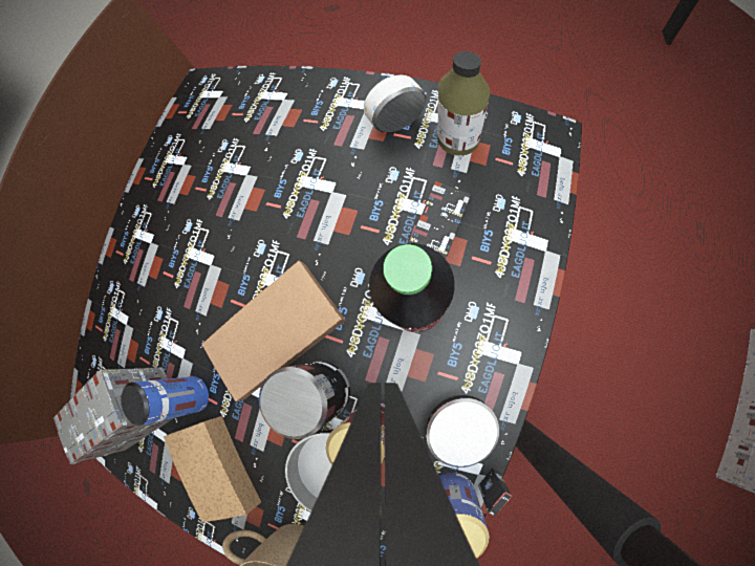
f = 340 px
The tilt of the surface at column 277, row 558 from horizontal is 89°.
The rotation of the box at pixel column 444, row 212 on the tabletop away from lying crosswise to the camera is 66°.
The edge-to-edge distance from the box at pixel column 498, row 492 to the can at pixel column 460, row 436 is 28 mm.
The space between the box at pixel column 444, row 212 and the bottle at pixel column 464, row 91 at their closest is 57 mm.
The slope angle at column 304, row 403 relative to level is 0°.
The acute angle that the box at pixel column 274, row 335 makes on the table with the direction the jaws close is 37°.
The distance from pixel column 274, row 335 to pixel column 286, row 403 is 120 mm.
